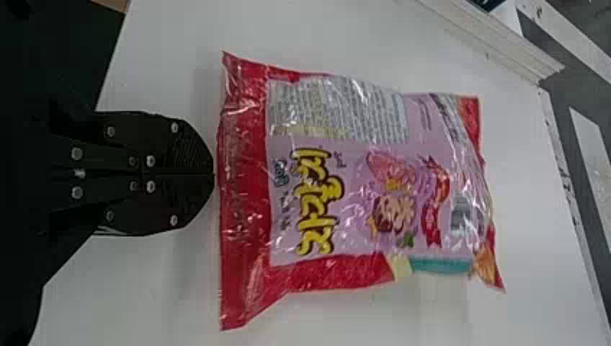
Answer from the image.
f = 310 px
How far off is the surface at column 490, row 84 from the surface at column 131, row 296, in meters? Just the number. -> 0.505
depth of the surface at column 538, row 191
Use meters. Just the number. -> 0.434
Looking at this photo, what's the depth of the surface at column 454, row 287, in meters? Just the number. -> 0.298
The surface at column 185, row 270 — depth, in meters? Just the number. -> 0.190
How far is the surface at column 526, row 111 from where the picture was taken, in meters? Just the number. -> 0.493
